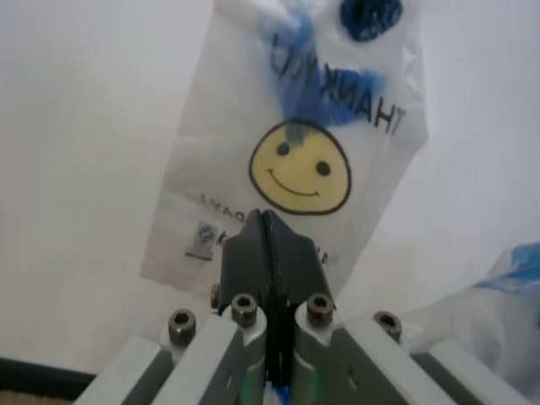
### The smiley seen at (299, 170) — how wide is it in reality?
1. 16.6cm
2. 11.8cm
2

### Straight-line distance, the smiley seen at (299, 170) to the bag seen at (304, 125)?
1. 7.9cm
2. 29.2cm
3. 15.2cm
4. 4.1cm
4

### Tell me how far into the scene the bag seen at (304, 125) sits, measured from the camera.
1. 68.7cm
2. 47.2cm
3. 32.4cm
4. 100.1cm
3

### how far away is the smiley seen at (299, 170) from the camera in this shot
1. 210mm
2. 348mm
2

